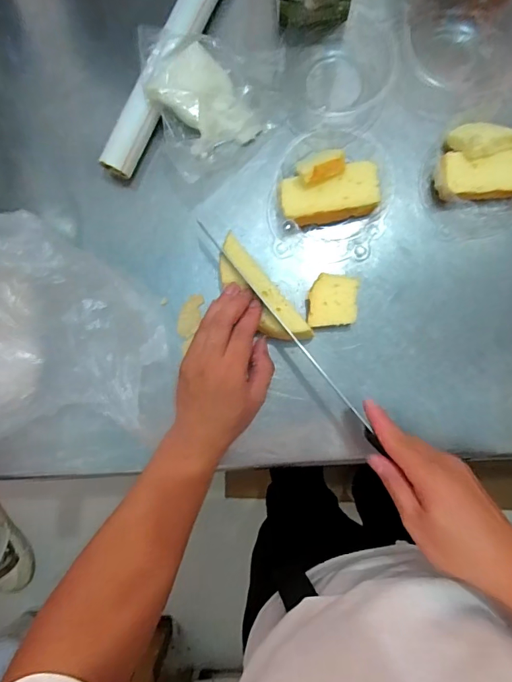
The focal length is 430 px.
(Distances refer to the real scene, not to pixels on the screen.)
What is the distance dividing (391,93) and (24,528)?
137.3cm

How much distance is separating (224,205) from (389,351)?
8.80 inches

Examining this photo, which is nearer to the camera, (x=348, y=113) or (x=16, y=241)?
(x=16, y=241)

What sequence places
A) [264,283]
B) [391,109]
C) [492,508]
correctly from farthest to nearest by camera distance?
[391,109] → [264,283] → [492,508]

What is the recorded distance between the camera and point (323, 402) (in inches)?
17.05

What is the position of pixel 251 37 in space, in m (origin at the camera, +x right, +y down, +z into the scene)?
(-0.005, -0.300, 0.421)

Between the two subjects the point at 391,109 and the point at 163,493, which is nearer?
the point at 163,493

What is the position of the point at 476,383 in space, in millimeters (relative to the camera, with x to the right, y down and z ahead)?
(218, 42, 421)

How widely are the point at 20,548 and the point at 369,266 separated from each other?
127.4 cm

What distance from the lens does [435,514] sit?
1.017 ft

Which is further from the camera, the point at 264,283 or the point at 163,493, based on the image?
the point at 264,283

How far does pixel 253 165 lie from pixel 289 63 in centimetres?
10.0

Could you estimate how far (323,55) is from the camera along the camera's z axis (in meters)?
0.417

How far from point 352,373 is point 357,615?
20.7cm

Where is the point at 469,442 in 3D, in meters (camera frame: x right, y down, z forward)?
(0.211, 0.100, 0.420)

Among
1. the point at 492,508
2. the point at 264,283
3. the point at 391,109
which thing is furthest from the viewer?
the point at 391,109

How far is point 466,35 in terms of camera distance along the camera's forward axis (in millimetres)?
405

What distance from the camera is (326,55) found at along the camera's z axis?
1.370ft

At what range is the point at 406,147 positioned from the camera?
0.428 m

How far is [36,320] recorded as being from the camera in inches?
13.81

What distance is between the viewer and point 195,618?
124.8cm

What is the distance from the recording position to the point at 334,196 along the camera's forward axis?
39.7cm

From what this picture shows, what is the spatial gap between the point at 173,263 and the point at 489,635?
0.395m
